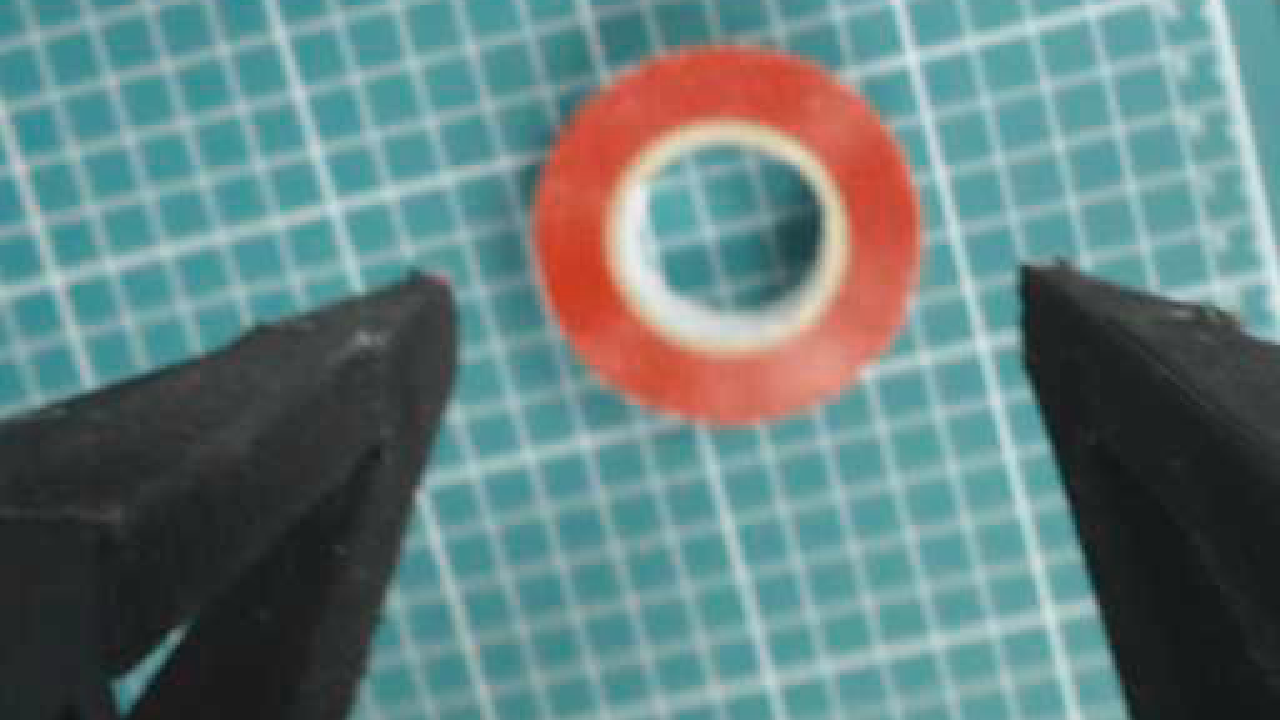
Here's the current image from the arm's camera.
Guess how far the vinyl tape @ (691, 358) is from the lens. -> 25.6 centimeters
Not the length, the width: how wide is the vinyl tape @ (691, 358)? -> 6.0 centimeters
